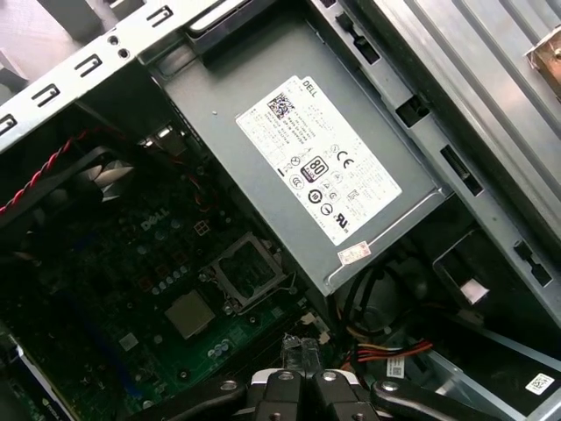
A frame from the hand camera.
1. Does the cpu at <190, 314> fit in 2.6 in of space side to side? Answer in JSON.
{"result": true}
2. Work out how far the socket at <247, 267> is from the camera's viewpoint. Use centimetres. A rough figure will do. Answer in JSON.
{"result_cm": 30}
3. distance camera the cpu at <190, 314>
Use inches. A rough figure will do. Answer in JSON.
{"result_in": 12}
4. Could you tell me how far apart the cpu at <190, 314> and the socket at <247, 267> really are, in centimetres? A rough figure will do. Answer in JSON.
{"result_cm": 6}
